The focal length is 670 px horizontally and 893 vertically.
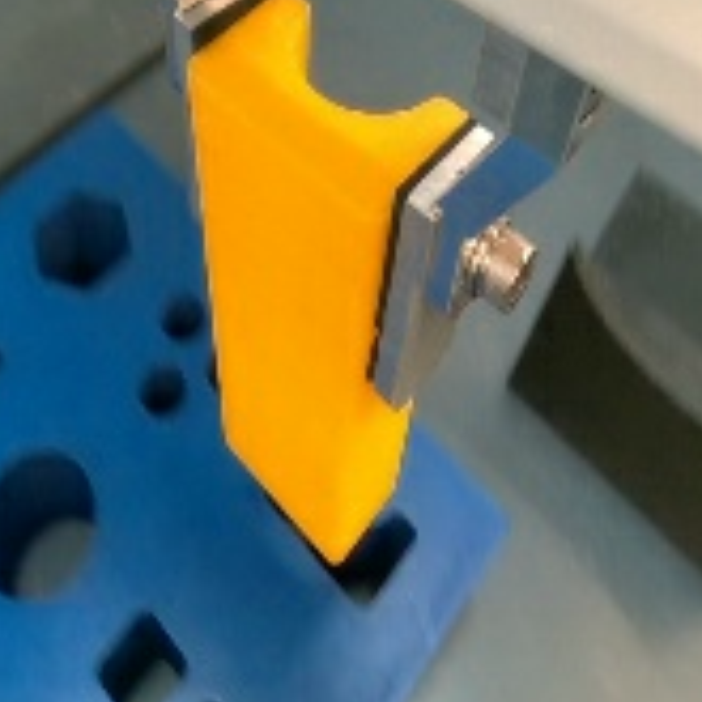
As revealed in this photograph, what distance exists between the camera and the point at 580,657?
0.277 m

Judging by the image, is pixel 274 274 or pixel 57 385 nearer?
pixel 274 274

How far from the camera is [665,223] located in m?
0.353

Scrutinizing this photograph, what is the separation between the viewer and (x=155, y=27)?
403 millimetres

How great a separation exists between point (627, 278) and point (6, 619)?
1.012 feet

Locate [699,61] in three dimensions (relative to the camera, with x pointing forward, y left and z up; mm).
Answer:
(67, -32, 20)

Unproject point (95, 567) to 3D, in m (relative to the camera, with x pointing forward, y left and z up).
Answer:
(0.215, 0.087, -0.055)

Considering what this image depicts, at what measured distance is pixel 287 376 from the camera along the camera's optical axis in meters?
0.152

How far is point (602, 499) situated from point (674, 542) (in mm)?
32

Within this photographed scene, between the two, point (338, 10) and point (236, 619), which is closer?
point (236, 619)

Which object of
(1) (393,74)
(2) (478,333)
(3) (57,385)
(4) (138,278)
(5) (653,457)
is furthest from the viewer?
(1) (393,74)

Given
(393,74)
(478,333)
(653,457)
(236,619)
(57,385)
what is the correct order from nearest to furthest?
(236,619), (57,385), (653,457), (478,333), (393,74)

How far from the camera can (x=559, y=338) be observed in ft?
0.961

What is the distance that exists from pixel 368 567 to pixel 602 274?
6.97 inches

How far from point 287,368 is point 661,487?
0.680ft

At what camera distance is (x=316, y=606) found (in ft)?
0.724

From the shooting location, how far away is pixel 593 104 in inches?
3.67

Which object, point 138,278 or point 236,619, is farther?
point 138,278

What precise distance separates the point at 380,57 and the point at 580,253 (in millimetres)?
194

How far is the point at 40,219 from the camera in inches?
10.86

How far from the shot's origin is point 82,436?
0.235 metres

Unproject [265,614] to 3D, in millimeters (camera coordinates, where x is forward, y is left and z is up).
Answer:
(217, 28, -66)
